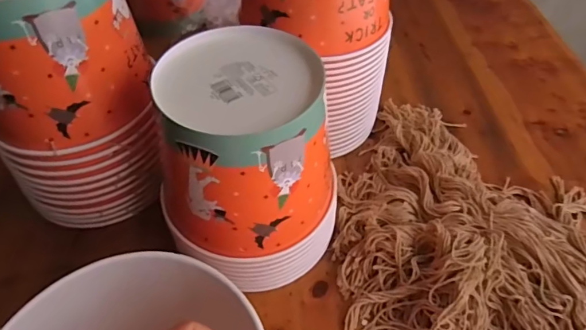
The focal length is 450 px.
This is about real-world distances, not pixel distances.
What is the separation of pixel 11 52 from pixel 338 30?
263 mm

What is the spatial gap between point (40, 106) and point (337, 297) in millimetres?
300

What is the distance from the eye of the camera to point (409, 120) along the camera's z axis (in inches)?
21.52

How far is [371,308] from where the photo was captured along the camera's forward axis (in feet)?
1.358

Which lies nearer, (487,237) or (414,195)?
(487,237)

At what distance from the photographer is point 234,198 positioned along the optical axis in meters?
0.338

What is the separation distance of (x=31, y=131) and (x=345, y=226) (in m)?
0.292

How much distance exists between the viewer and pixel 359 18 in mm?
405

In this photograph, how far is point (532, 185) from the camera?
1.644 feet

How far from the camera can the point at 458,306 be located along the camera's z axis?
37.1 centimetres

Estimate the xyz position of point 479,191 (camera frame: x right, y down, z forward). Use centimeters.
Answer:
(18.9, 2.5, 45.2)

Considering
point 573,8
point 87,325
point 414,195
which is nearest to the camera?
point 87,325

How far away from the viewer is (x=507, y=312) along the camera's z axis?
0.385m

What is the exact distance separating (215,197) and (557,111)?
47.7cm

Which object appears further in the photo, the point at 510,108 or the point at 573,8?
the point at 573,8

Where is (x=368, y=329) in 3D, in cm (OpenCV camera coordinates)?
(6.6, 14.1, 40.5)

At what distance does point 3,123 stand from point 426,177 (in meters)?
0.391

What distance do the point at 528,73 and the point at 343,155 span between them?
1.042ft

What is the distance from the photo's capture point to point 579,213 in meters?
0.472

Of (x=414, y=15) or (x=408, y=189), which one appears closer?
(x=408, y=189)

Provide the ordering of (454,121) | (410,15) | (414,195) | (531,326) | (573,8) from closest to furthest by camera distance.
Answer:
(531,326) → (414,195) → (454,121) → (410,15) → (573,8)

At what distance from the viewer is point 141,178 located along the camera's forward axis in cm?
45.9

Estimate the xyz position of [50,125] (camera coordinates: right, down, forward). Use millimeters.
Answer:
(-198, -33, 373)
